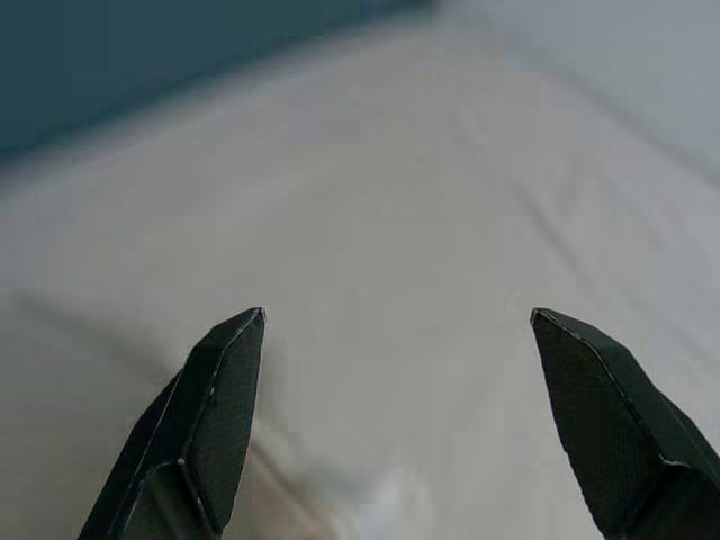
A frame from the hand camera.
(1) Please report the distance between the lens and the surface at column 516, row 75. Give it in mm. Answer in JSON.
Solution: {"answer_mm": 840}
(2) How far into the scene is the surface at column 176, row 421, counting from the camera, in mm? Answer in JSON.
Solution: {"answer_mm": 72}
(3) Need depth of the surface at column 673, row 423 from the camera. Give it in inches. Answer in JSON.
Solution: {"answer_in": 2.8}
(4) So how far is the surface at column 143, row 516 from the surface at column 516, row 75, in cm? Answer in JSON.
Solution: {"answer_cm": 92.3}
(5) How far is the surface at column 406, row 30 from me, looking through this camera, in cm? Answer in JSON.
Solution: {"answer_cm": 85.2}
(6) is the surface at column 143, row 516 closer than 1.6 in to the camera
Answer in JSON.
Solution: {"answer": false}
